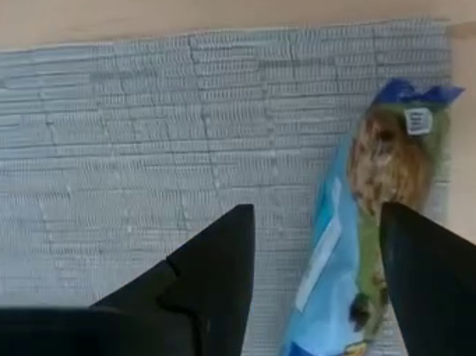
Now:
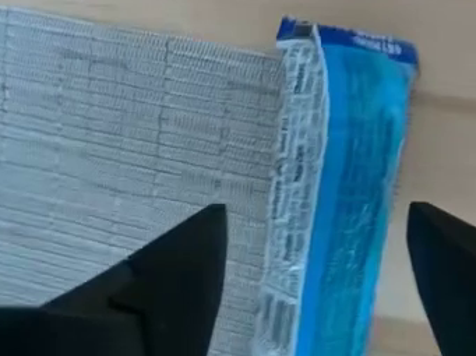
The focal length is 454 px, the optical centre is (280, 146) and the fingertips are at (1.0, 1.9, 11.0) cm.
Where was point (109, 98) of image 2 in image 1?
[148, 108]
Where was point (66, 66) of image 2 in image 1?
[99, 89]
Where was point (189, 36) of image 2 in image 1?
[208, 29]
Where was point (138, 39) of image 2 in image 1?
[160, 45]
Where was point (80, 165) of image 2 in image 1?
[140, 177]
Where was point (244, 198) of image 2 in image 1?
[303, 169]
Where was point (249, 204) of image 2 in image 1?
[308, 173]
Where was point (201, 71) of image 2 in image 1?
[230, 60]
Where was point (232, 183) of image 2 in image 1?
[287, 158]
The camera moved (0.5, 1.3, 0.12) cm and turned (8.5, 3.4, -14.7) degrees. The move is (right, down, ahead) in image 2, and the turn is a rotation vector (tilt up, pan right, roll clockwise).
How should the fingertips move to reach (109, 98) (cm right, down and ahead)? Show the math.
In image 1: (148, 108)
Lens distortion: small
Corrected for the turn = (148, 108) rotated by (-8.5, -3.4, 14.7) degrees = (125, 139)
Shift in y = 139 − 98 = 41 px
Pixels from centre = 139 − 146 = -7 px
Depth = (focal length × move down − pixels from centre × move ahead) ÷ shift = (454 × 1.3 − (-7) × 0.12) ÷ 41 = (590.2 − (-0.84)) ÷ 41 = 591.04 ÷ 41 = 14.4 cm
Right of the camera = (x − centre x) × depth ÷ focal length = (109 − 280) × 14.4 ÷ 454 = -5.4 cm
Down from the camera = (y − centre y) × depth ÷ focal length = (98 − 146) × 14.4 ÷ 454 = -1.5 cm
Offset = (right, down, depth) − fingertips = (-5.4, -1.5, 14.4) − (1.0, 1.9, 11.0) = (-6.4, -3.4, 3.4) cm
Would closing now pinch that exact spot? no
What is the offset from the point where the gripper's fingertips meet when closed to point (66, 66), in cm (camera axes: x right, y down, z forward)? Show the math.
In image 1: (99, 89)
Lens distortion: small
Corrected for the turn = (99, 89) rotated by (-8.5, -3.4, 14.7) degrees = (82, 108)
Shift in y = 108 − 66 = 42 px
Pixels from centre = 108 − 146 = -38 px
Depth = (focal length × move down − pixels from centre × move ahead) ÷ shift = (454 × 1.3 − (-38) × 0.12) ÷ 42 = (590.2 − (-4.56)) ÷ 42 = 594.76 ÷ 42 = 14.2 cm
Right of the camera = (x − centre x) × depth ÷ focal length = (66 − 280) × 14.2 ÷ 454 = -6.7 cm
Down from the camera = (y − centre y) × depth ÷ focal length = (66 − 146) × 14.2 ÷ 454 = -2.5 cm
Offset = (right, down, depth) − fingertips = (-6.7, -2.5, 14.2) − (1.0, 1.9, 11.0) = (-7.7, -4.4, 3.2) cm
Would closing now pinch that exact spot? no
